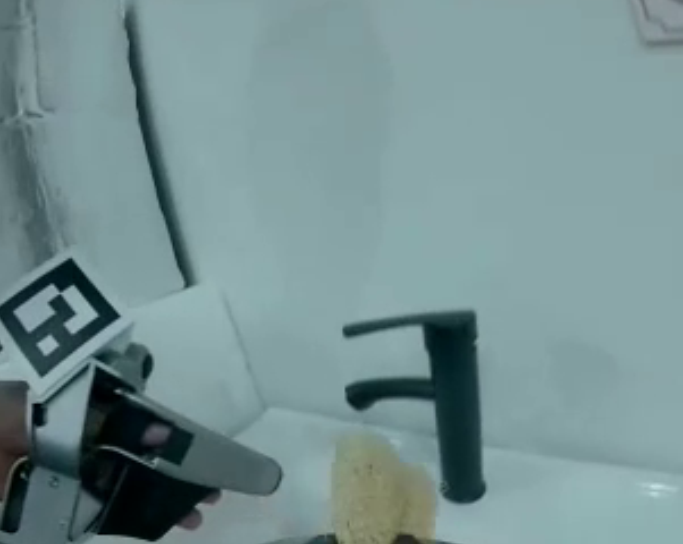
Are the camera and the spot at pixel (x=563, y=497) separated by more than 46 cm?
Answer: no
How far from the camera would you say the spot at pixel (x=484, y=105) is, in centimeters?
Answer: Around 28.8 cm.
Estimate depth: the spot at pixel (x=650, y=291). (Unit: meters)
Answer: Somewhere near 0.217 m.
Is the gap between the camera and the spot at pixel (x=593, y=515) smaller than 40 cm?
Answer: yes
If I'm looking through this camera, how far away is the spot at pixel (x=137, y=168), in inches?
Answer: Close to 22.5 in.
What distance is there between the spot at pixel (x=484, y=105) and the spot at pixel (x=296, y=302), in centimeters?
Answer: 31.7 cm
